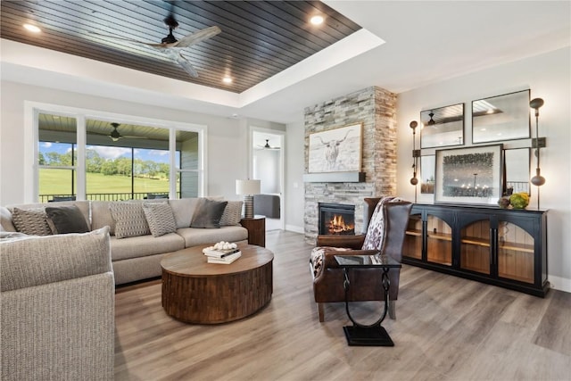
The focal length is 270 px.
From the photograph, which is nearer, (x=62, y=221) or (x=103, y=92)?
(x=62, y=221)

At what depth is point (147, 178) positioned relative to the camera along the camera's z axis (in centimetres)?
509

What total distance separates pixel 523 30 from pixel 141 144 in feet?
18.6

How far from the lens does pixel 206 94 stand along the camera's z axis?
15.9 feet

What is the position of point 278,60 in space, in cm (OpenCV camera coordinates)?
(-9, -185, 376)

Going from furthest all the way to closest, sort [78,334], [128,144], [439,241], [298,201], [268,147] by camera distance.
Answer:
[268,147]
[298,201]
[128,144]
[439,241]
[78,334]

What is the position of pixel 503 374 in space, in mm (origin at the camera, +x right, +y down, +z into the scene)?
(1383, 1165, 1682)

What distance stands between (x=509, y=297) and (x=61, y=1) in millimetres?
5411

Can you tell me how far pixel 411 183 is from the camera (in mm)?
4176

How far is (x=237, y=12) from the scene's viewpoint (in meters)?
2.69

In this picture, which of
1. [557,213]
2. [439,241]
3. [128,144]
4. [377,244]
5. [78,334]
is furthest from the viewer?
[128,144]

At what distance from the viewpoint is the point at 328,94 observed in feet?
14.6

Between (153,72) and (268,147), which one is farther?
(268,147)

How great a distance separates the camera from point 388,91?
14.1 ft

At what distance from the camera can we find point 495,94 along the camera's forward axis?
345cm

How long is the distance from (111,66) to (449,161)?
5.08m

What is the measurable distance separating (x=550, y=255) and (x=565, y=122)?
1.53 m

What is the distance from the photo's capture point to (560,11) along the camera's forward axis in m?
2.34

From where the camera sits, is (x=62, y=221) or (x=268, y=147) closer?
(x=62, y=221)

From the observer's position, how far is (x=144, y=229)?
3604 mm

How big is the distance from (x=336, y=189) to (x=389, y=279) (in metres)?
2.57

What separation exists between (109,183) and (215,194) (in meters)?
1.94

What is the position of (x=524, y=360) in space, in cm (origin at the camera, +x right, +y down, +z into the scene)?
(163, 116, 181)
